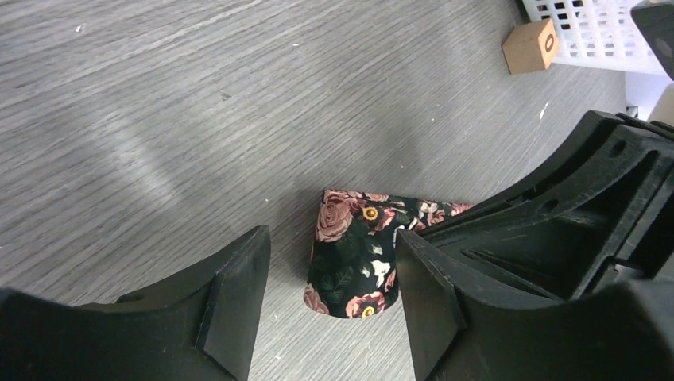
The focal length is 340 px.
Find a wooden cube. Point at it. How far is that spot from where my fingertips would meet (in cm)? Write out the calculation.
Where the fingertips would meet: at (329, 233), depth ~ 14.9 cm
Wooden cube: at (529, 45), depth ~ 27.3 cm
Ahead = object depth - fingertip depth = 27.3 - 14.9 = 12.4 cm
Right of the fingertips ~ 15.8 cm
Down from the fingertips ~ -13.5 cm
Straight-line distance = sqrt(ahead**2 + right**2 + down**2) = sqrt(12.4**2 + 15.8**2 + (-13.5)**2) = 24.2 cm
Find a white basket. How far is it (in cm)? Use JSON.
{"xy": [602, 43], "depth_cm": 27.4}
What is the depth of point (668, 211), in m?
0.134
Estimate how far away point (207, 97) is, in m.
0.147
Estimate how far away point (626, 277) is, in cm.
13.8
